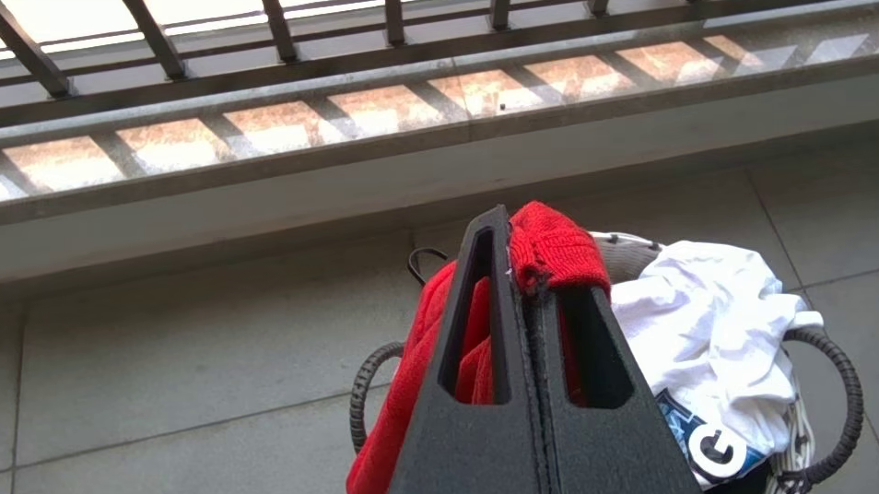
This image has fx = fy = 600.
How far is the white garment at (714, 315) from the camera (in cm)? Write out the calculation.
Physical size ~ 21.1 cm
Endpoints: (676, 242), (785, 447)
Size in pixels = sqrt((785 - 676)**2 + (447 - 242)**2) = 232 px
Depth = focal length * physical size / size in pixels = 600 * 21.1 / 232 = 54.6 cm
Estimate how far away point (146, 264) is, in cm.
91.6
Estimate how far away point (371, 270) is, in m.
0.98
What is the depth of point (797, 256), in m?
1.01
